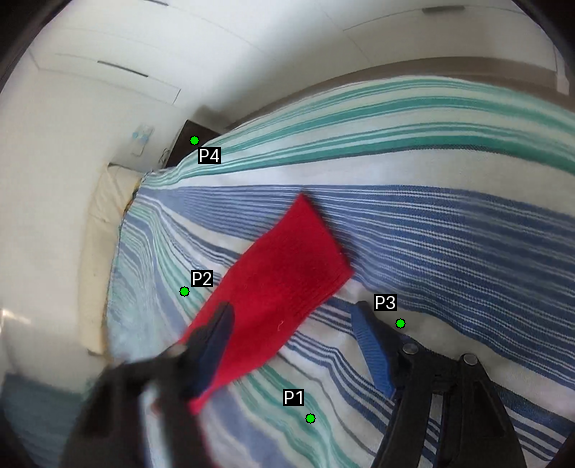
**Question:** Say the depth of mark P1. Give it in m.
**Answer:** 0.126

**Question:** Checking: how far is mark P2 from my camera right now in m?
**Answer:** 0.327

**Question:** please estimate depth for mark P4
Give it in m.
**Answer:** 1.347

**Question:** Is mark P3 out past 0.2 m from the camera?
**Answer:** nope

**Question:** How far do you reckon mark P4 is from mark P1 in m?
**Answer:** 1.670

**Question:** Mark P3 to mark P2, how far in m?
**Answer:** 0.324

